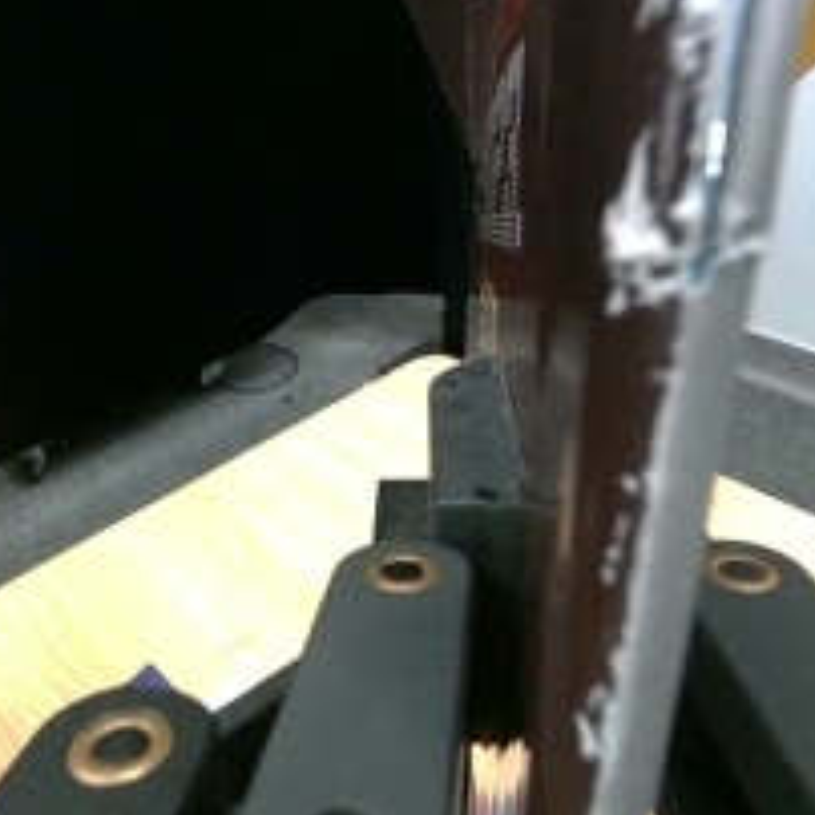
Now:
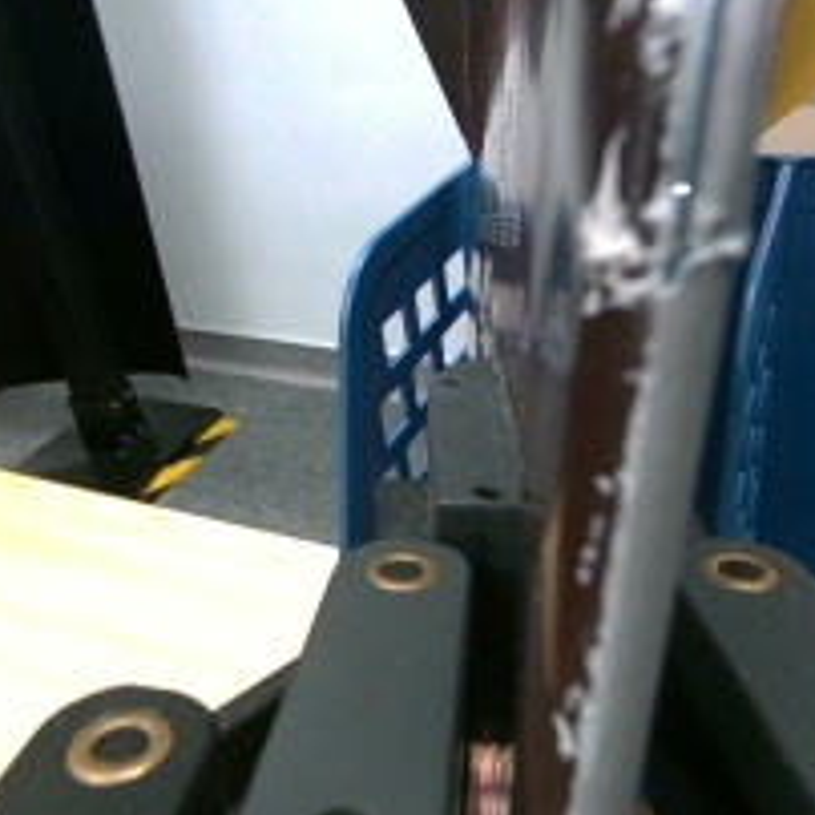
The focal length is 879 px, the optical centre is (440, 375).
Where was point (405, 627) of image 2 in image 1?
on the gripper
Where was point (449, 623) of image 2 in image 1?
on the gripper
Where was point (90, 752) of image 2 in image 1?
on the gripper
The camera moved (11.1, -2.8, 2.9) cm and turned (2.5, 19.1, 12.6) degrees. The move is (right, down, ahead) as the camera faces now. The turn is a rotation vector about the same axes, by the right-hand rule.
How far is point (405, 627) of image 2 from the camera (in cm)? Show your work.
In image 1: it moves with the camera, so can't triangulate
Estimated depth ≈ 6.5 cm
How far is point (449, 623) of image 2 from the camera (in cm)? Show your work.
In image 1: it moves with the camera, so can't triangulate
Estimated depth ≈ 6.6 cm
